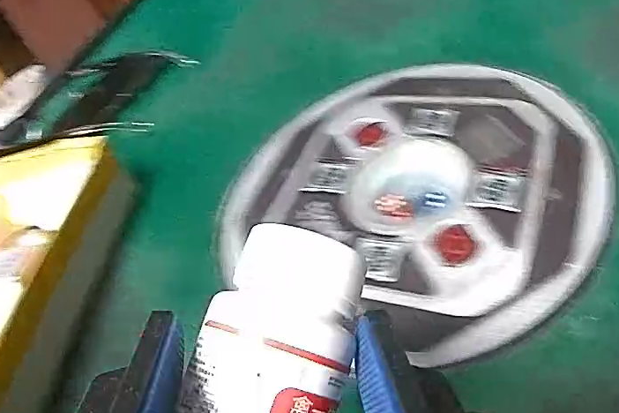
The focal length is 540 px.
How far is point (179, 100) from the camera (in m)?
0.402
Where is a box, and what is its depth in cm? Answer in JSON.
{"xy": [61, 260], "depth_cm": 26.2}
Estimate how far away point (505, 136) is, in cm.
24.6
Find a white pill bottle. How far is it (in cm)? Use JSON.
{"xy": [272, 366], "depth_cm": 10.3}
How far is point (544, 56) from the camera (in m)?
0.276
